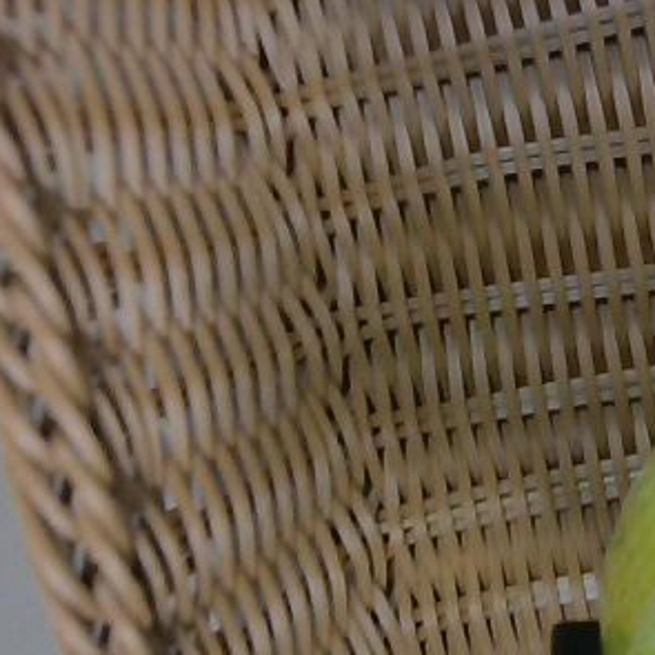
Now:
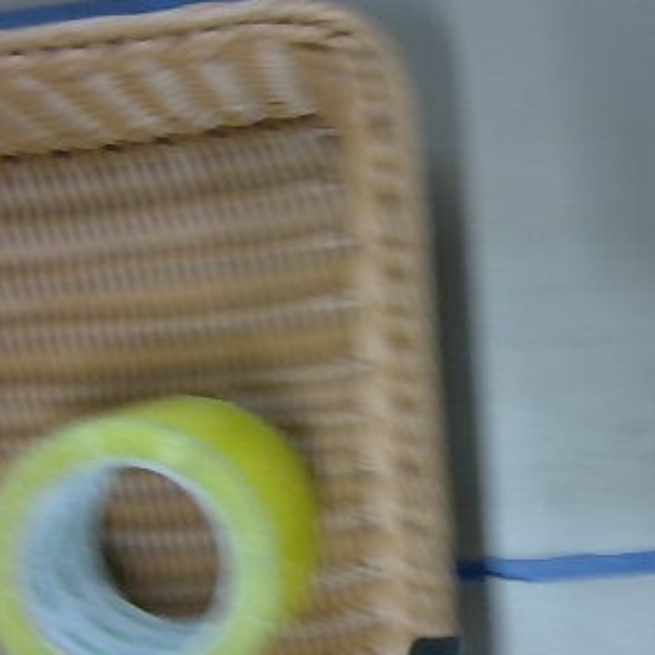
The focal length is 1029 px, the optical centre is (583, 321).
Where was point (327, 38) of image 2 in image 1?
out of view
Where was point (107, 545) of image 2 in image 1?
out of view
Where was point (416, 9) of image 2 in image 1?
out of view
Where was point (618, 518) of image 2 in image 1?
out of view
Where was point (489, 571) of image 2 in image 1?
out of view
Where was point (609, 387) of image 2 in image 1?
out of view
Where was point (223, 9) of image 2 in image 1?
out of view
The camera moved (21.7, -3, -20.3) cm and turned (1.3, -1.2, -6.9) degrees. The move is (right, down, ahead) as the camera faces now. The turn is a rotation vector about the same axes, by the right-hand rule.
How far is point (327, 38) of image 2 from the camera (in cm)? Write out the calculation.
Same point in image 1: out of view, so can't triangulate
Estimated depth ≈ 32.8 cm
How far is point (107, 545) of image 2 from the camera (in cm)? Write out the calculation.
Same point in image 1: out of view, so can't triangulate
Estimated depth ≈ 41.0 cm
